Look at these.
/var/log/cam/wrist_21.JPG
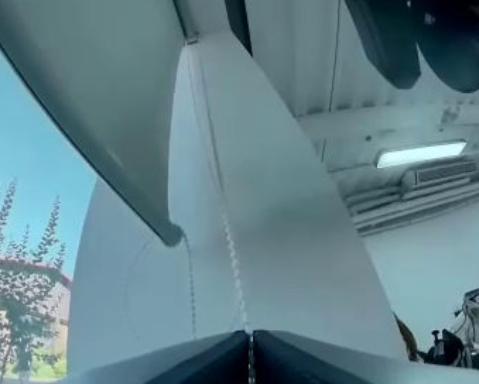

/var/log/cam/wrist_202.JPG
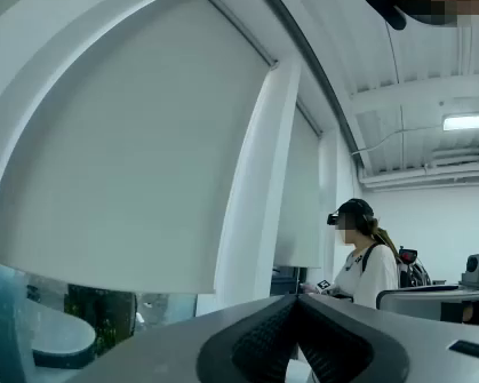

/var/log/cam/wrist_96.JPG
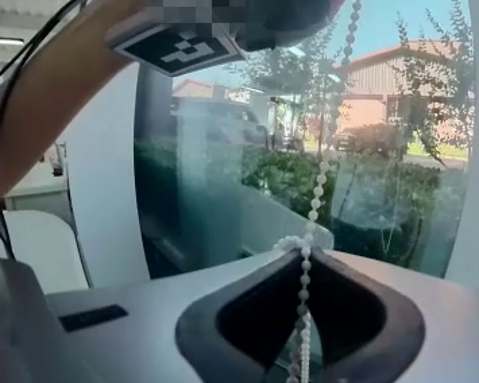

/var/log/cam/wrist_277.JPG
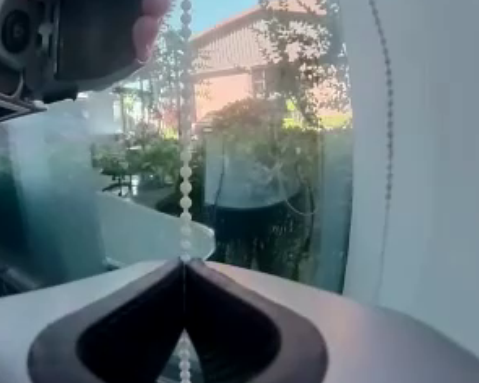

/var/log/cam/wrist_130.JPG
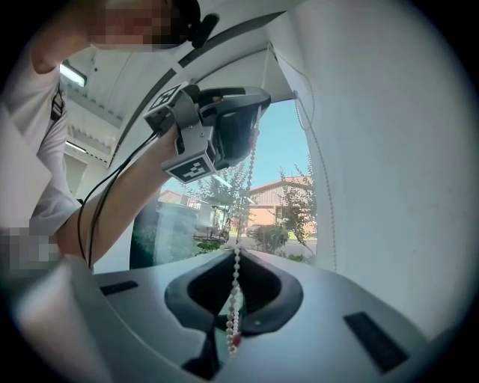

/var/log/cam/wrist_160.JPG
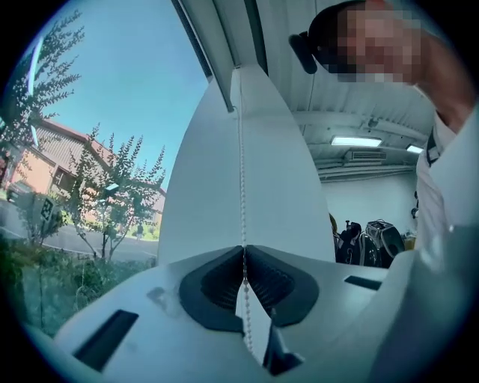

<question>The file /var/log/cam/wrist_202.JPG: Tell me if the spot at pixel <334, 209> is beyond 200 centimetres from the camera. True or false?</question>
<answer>False.</answer>
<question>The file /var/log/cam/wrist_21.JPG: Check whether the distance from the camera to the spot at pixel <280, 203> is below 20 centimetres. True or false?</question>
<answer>False.</answer>
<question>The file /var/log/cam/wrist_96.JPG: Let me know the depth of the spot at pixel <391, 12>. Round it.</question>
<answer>27 centimetres.</answer>
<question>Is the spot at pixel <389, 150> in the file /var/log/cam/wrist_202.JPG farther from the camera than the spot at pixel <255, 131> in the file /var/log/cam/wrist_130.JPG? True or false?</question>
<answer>True.</answer>
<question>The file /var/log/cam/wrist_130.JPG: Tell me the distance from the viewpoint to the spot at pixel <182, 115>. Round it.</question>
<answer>11 centimetres.</answer>
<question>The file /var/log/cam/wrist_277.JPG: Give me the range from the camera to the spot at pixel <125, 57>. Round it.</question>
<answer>10 centimetres.</answer>
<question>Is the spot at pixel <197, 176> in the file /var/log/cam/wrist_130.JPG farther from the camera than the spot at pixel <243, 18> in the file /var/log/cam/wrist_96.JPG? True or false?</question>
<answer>True.</answer>
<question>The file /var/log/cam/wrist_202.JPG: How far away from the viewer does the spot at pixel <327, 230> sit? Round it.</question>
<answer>125 centimetres.</answer>
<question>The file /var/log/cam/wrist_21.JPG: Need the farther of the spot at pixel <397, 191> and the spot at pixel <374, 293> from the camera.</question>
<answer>The spot at pixel <397, 191>.</answer>
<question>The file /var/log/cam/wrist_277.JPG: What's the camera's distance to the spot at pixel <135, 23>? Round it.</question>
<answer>9 centimetres.</answer>
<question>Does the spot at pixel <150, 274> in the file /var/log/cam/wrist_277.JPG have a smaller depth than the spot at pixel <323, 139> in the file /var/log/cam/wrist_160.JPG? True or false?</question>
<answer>True.</answer>
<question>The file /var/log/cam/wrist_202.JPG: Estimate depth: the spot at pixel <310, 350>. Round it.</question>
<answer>7 centimetres.</answer>
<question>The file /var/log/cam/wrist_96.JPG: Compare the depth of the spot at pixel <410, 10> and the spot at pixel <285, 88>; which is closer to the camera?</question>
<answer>The spot at pixel <410, 10>.</answer>
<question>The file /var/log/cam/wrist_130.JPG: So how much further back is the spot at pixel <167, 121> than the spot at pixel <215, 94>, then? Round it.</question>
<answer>2 centimetres.</answer>
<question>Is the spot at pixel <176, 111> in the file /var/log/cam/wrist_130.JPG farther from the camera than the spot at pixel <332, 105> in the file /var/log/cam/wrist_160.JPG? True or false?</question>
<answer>False.</answer>
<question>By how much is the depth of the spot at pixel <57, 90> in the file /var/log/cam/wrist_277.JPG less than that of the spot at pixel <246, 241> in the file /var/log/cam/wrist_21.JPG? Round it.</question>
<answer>13 centimetres.</answer>
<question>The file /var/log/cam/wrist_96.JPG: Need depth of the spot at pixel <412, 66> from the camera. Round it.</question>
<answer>28 centimetres.</answer>
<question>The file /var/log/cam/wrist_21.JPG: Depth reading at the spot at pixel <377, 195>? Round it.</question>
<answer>233 centimetres.</answer>
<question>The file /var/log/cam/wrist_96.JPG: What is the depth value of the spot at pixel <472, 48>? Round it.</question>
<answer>16 centimetres.</answer>
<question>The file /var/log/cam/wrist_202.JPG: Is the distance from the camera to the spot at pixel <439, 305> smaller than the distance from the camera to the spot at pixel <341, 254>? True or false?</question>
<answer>True.</answer>
